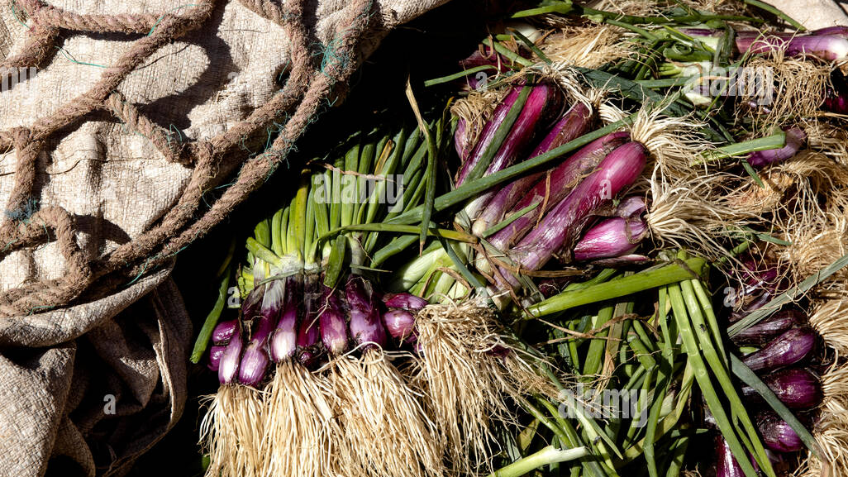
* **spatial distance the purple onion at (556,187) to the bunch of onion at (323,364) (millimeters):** 212
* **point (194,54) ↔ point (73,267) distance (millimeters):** 158
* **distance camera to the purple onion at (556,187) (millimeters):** 672
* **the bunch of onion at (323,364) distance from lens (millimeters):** 657
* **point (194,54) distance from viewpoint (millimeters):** 609
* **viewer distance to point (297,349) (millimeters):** 652
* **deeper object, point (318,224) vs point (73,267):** point (318,224)
